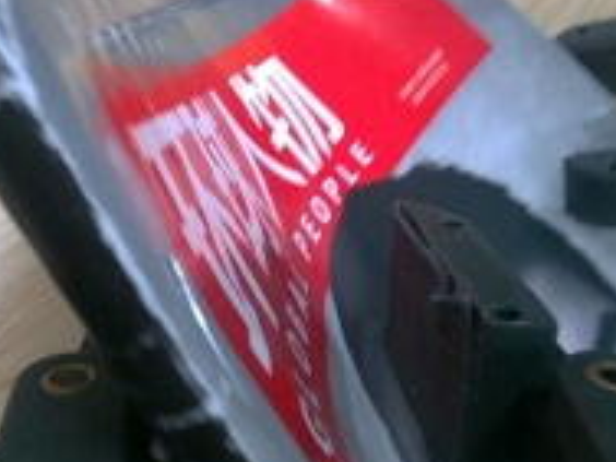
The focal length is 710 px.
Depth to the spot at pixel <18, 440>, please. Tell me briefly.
Depth: 62 millimetres.
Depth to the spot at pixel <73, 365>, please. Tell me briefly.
Depth: 75 millimetres.
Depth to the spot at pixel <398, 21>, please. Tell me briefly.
Depth: 198 millimetres.
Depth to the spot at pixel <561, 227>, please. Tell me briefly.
Depth: 191 millimetres.
